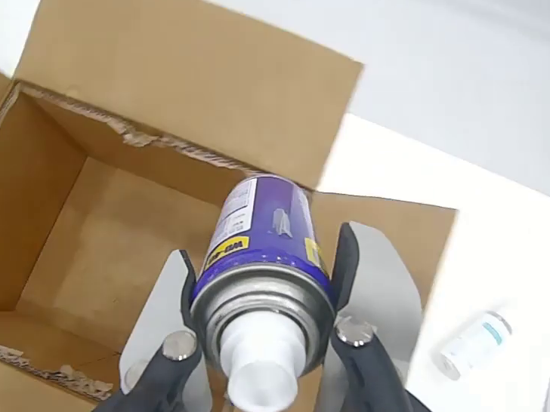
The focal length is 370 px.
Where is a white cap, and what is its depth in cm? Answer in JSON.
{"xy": [262, 345], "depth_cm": 8.4}
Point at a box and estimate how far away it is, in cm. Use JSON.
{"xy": [17, 216], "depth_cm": 39.6}
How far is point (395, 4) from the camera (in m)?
1.344
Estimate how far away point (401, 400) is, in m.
0.072
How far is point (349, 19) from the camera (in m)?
1.315
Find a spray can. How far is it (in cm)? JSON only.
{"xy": [262, 310], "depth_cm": 9.3}
